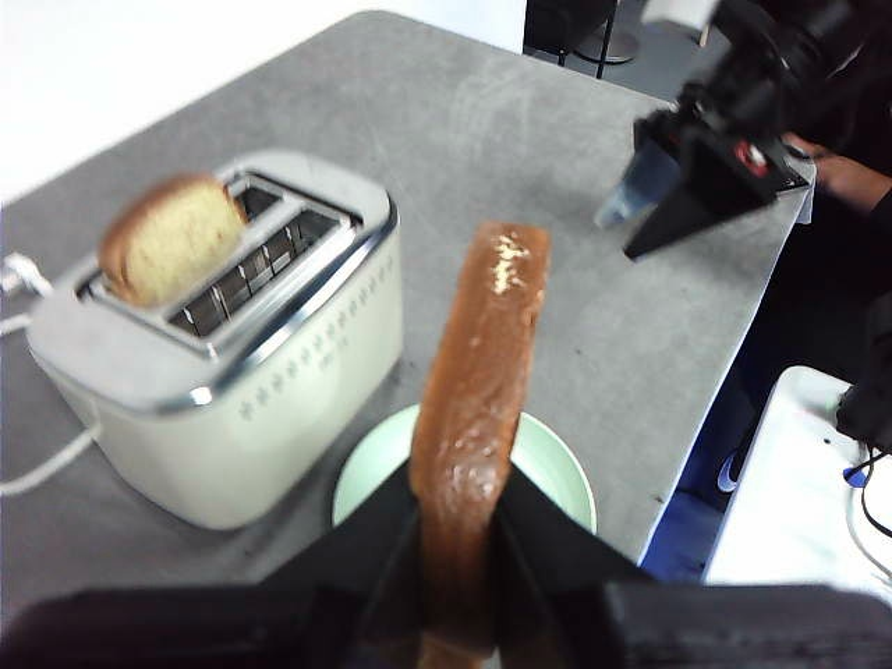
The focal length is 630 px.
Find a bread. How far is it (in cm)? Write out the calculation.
Location: (177, 233)
Endpoints: (109, 285), (229, 195)
Apparent span = sqrt((229 - 109)**2 + (285 - 195)**2) = 150 px
True span ~ 9.9 cm
Depth = focal length * true span / apparent span = 630 * 9.9 / 150 = 41.6 cm
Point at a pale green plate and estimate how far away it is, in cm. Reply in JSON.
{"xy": [540, 453], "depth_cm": 52.2}
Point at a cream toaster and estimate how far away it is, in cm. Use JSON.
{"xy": [212, 396], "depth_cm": 36.4}
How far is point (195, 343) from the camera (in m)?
0.38
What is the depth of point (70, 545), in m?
0.48
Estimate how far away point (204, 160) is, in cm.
80.4
